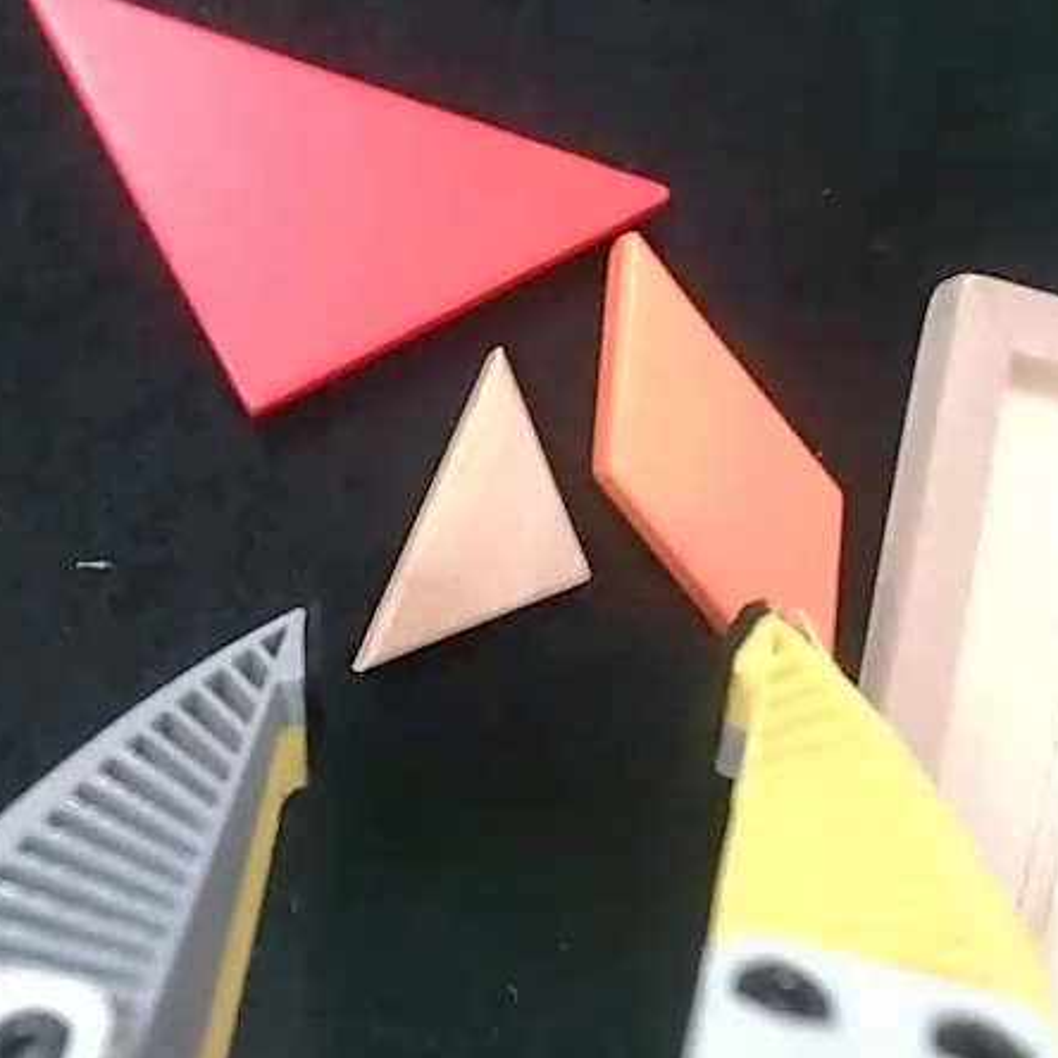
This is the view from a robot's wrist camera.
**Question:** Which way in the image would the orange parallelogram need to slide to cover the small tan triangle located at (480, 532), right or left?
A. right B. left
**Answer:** B. left

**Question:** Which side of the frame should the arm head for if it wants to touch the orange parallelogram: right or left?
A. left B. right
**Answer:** B. right

